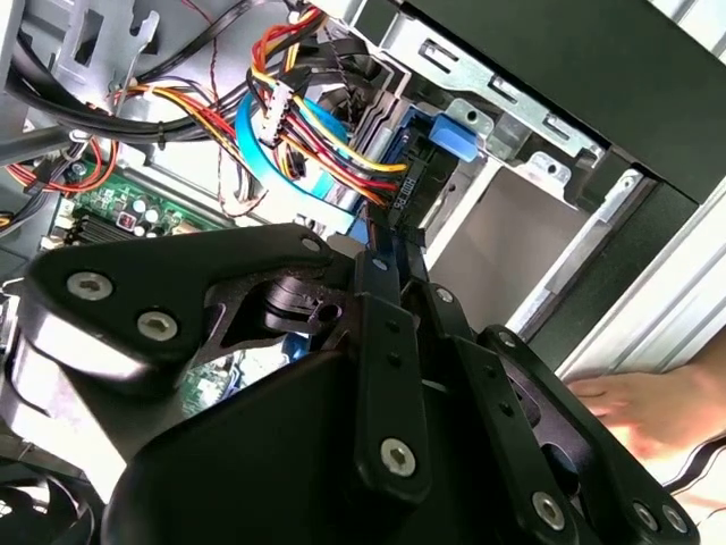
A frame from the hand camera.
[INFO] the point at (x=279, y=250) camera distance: 0.103 meters
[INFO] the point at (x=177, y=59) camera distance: 0.277 meters
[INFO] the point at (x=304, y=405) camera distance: 0.074 meters
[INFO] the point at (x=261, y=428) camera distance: 0.067 meters
